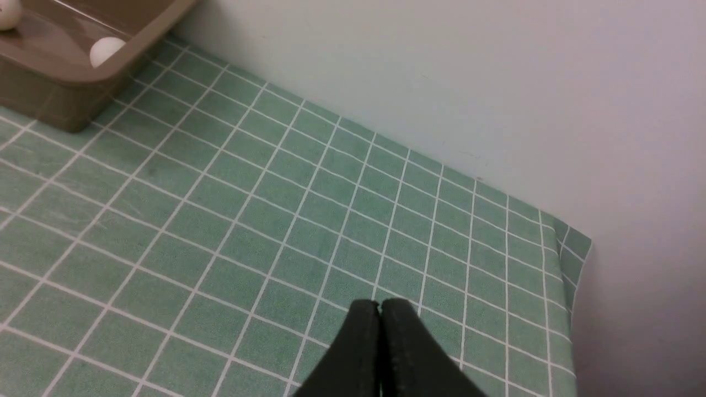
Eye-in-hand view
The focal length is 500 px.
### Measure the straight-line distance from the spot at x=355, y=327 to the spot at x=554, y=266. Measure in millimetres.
Around 555 mm.

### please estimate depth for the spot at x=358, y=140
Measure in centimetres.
Somewhere near 60.5 cm.

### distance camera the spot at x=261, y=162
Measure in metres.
It's about 0.519 m away.

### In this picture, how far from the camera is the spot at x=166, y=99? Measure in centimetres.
Close to 52.1 cm.

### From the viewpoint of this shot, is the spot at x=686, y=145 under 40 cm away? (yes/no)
no

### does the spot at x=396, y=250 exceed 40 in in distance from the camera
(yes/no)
no

